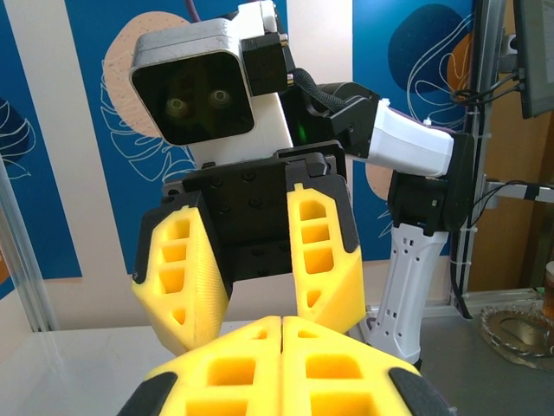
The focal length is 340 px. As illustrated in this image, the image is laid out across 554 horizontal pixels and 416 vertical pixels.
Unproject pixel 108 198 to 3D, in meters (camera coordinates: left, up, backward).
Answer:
(0.379, 0.019, -0.759)

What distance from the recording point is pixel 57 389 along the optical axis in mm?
660

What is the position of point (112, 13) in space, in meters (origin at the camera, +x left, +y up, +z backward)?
(0.308, 0.363, -0.631)

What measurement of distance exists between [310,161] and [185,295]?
0.271 feet

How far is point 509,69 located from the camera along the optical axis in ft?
2.073

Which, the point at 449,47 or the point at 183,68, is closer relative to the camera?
the point at 183,68

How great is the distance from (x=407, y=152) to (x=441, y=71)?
1.341 ft

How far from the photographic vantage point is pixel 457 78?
670 millimetres

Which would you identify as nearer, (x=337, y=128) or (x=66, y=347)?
(x=337, y=128)

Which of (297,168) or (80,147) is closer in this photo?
(297,168)

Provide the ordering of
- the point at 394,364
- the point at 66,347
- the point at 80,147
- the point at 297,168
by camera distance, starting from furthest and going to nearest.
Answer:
the point at 66,347
the point at 80,147
the point at 297,168
the point at 394,364

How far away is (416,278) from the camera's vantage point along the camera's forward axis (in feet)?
1.488

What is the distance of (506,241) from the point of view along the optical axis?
1.005 m

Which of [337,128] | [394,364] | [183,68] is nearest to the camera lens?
[394,364]

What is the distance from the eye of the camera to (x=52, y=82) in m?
0.674

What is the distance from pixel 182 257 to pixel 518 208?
3.632 feet

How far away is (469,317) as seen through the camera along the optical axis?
769 millimetres

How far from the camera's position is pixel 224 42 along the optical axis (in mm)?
120

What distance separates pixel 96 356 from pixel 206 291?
2.507 feet

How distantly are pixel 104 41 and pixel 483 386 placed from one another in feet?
3.112

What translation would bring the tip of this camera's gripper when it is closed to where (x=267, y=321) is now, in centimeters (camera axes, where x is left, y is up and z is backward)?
(0.4, 0.6, 0.7)

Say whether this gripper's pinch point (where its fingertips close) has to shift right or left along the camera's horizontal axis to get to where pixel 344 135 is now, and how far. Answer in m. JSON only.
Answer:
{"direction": "right", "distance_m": 0.052}

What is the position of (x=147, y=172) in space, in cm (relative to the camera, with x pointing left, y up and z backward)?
(28.3, 7.7, -73.9)

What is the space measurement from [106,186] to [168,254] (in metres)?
0.699

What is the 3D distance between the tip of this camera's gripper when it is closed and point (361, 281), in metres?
0.042

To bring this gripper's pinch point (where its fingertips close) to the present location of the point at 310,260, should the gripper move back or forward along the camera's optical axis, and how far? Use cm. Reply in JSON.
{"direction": "forward", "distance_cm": 3.2}

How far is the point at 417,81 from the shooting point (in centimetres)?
67.2
